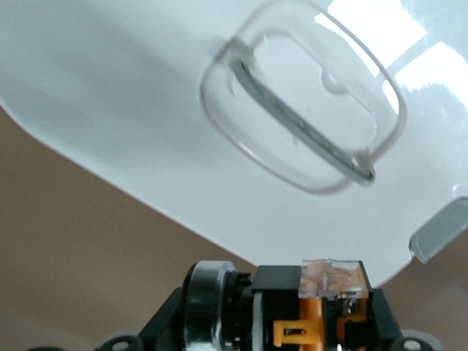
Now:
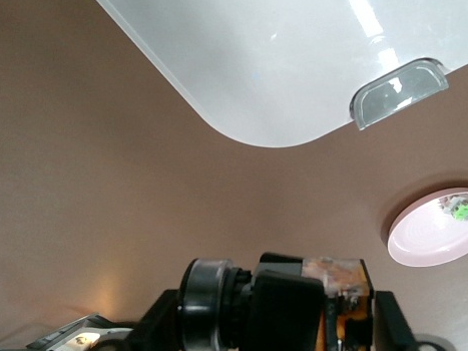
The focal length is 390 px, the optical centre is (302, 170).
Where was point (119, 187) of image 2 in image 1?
hidden
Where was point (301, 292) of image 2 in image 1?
moved
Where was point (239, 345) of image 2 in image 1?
on the gripper
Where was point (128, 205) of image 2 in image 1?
hidden
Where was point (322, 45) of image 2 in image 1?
[373, 216]
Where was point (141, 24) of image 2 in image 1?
[244, 244]
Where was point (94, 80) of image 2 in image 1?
[203, 250]
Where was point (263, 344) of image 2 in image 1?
moved
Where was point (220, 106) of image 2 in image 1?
hidden
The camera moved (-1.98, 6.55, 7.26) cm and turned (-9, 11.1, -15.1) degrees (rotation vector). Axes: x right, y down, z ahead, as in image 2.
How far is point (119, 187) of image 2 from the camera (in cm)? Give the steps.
Same point in image 1: hidden, so can't triangulate
Estimated depth ≈ 46.5 cm
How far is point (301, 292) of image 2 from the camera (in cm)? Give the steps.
Same point in image 1: it moved, so can't triangulate
Estimated depth ≈ 13.2 cm
